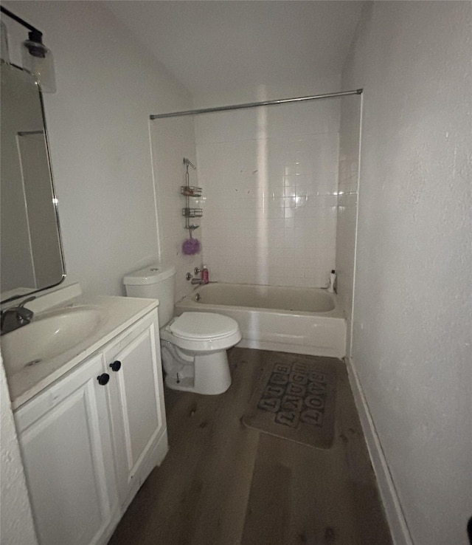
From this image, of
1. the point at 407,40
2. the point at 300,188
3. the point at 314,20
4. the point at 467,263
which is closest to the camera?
the point at 467,263

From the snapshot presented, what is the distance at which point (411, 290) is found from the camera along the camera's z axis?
0.98 meters

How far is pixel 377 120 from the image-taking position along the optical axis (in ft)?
4.66

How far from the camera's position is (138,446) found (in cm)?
117

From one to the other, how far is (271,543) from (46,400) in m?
0.96

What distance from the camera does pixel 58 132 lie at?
134 centimetres

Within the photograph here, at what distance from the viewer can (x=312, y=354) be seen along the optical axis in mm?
2348

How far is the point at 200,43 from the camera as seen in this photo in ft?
6.57

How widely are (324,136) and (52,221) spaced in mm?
2447

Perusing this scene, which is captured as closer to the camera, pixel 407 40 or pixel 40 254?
pixel 407 40

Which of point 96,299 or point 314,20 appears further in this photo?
point 314,20

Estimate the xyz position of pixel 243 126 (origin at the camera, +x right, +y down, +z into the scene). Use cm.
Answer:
(7, -149, 288)

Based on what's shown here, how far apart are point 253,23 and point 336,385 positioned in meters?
2.44

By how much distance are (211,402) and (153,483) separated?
0.60m

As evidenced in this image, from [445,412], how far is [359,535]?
2.28 feet

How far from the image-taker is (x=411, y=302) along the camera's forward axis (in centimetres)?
97

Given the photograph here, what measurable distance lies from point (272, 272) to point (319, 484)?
2.05 meters

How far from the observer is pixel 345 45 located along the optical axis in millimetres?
2086

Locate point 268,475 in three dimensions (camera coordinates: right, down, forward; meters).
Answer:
(0.15, 0.94, 1.31)

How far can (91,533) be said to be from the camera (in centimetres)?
91

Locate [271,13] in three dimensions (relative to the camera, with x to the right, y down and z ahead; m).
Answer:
(0.21, -1.57, 1.71)

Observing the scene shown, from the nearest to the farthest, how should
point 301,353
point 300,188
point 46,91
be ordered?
point 46,91
point 301,353
point 300,188

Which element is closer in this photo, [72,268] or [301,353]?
[72,268]
